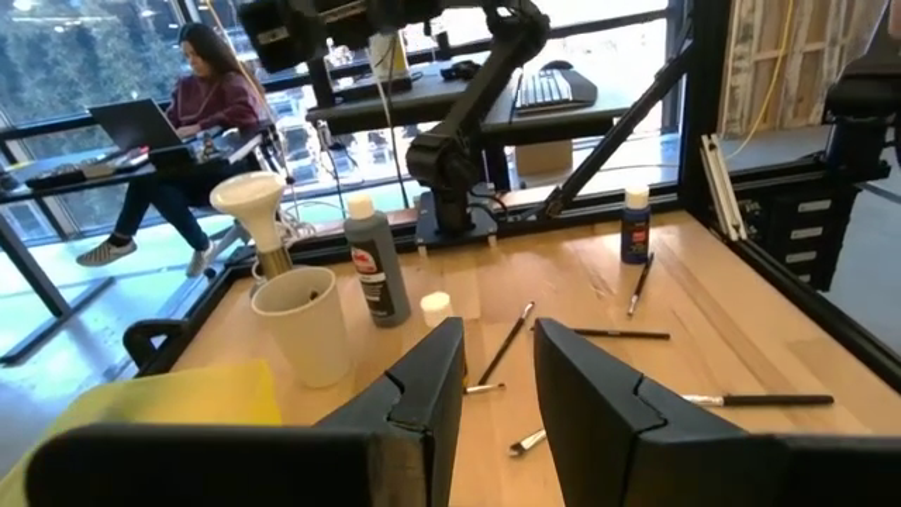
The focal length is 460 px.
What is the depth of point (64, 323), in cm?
249.3
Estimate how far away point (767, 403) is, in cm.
37.8
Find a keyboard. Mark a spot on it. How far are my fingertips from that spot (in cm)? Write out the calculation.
Where the fingertips would meet: at (497, 337), depth ≈ 11.0 cm
Keyboard: at (555, 90), depth ≈ 114.8 cm
Ahead = object depth - fingertip depth = 114.8 - 11.0 = 103.8 cm
Right of the fingertips ≈ 24.4 cm
Down from the fingertips ≈ -44.1 cm
Distance = sqrt(ahead^2 + right^2 + down^2) = sqrt(103.8^2 + 24.4^2 + (-44.1)^2) = 115.4 cm
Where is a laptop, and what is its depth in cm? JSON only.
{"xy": [135, 124], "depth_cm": 209.9}
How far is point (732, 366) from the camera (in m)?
0.419
